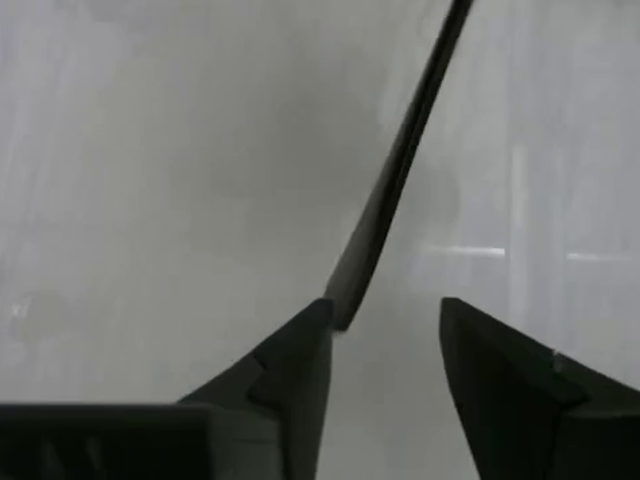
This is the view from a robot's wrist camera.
**Question:** how to center the jaws on the dark utensil at (398, 157)? left or right, up or down, how much
**Answer:** Needs 0.012 metres to the right and 0.023 metres up to point at the dark utensil at (398, 157).

**Question:** Is the dark utensil at (398, 157) beyond where the jaws end up after a 0.13 metres advance along their pointing direction? True or false?
**Answer:** false

